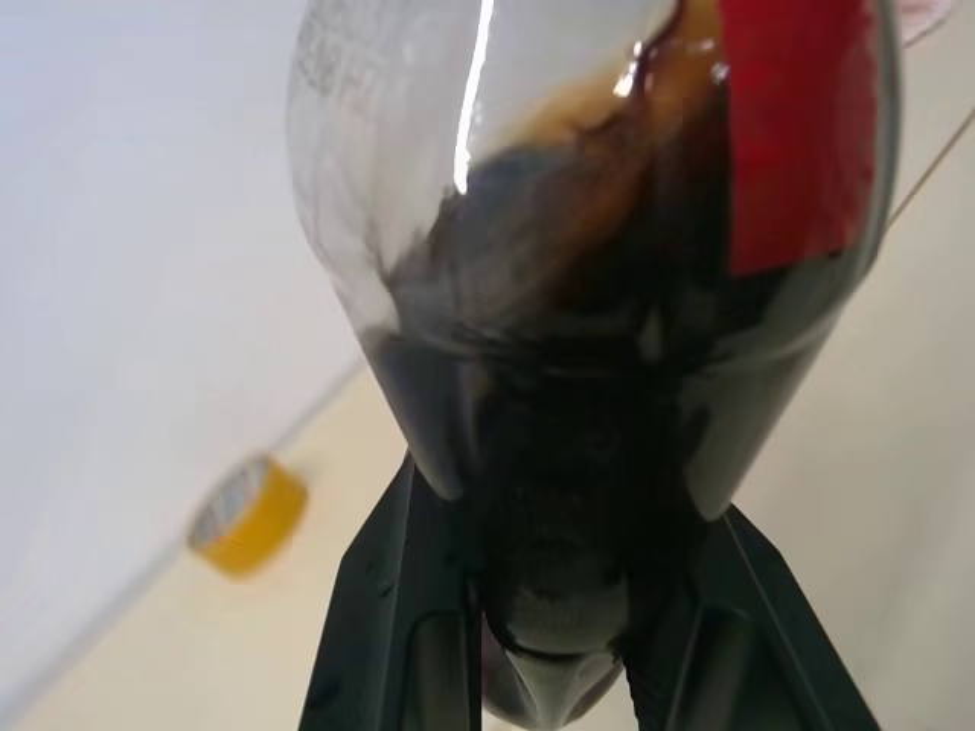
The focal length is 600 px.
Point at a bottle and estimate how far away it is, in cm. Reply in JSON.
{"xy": [594, 220], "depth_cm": 6.0}
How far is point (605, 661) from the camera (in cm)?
7.4
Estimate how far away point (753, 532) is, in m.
0.073
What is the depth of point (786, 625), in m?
0.062
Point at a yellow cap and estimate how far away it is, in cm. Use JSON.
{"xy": [255, 509], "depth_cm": 41.6}
